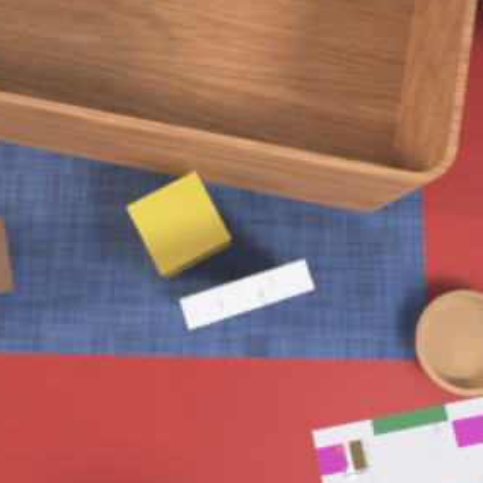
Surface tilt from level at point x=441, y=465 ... 0 degrees
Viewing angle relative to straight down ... 6 degrees
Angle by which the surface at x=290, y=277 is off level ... 0 degrees
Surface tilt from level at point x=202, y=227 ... 0 degrees
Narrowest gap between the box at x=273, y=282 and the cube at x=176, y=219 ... 1.8 centimetres
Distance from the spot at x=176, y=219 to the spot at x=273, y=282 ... 7.8 centimetres
